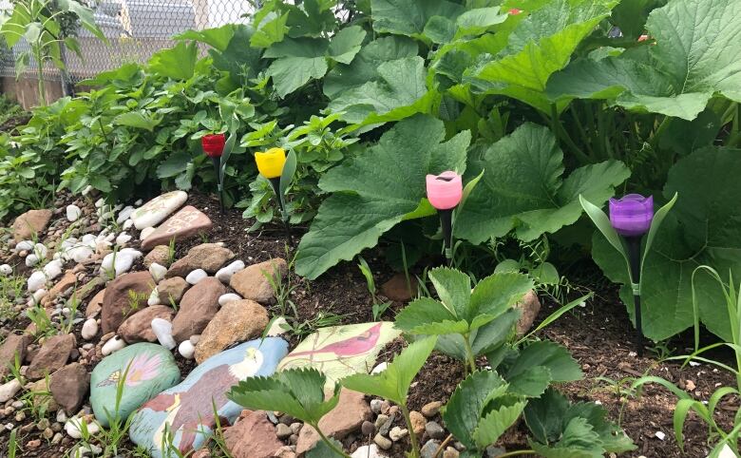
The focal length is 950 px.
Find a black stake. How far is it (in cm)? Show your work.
Position in the image: (636, 286)
Opposite edges: (633, 237), (640, 356)
Span in pixels = √((640 - 633)² + (356 - 237)²) = 119 px
Real span ≈ 15.8 cm
Distance = focal length × real span / span in pixels = 950 × 15.8 / 119 = 126.1 cm
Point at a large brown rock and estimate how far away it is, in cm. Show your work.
Position in the image: (232, 327)
Opposite edges: (196, 352), (263, 307)
Span in pixels = √((263 - 196)² + (352 - 307)²) = 81 px
Real span ≈ 13.0 cm
Distance = focal length × real span / span in pixels = 950 × 13.0 / 81 = 152.5 cm
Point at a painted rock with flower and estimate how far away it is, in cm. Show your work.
Position in the image: (136, 383)
Opposite edges: (91, 405), (171, 353)
Span in pixels = √((171 - 91)² + (405 - 353)²) = 95 px
Real span ≈ 15.1 cm
Distance = focal length × real span / span in pixels = 950 × 15.1 / 95 = 151.0 cm
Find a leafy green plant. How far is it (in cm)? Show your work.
Position in the image: (466, 312)
Opposite edges: (397, 327), (532, 287)
Span in pixels = √((532 - 397)² + (327 - 287)²) = 141 px
Real span ≈ 17.4 cm
Distance = focal length × real span / span in pixels = 950 × 17.4 / 141 = 117.2 cm
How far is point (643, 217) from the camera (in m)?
1.210
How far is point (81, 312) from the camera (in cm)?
173.5
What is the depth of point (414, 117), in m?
1.564
